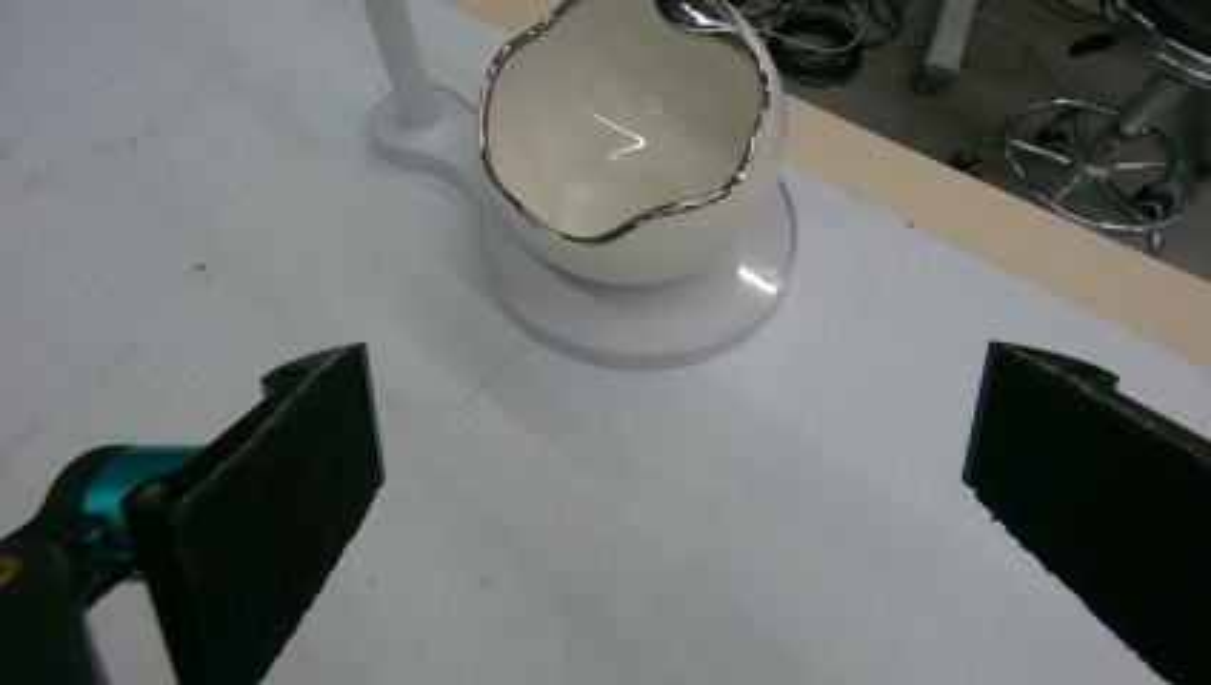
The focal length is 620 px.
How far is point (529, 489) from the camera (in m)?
0.270
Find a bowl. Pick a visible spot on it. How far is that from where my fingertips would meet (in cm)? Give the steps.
Where the fingertips would meet: at (653, 378), depth ≈ 11.2 cm
Bowl: at (632, 107), depth ≈ 31.5 cm
Forward = object depth − fingertip depth = 31.5 − 11.2 = 20.3 cm
Right of the fingertips ≈ 0.5 cm
Down from the fingertips ≈ -12.6 cm
Total distance = √(forward² + right² + down²) = √(20.3² + 0.5² + (-12.6)²) = 23.9 cm
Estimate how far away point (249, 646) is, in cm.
6.4
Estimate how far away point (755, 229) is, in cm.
32.3
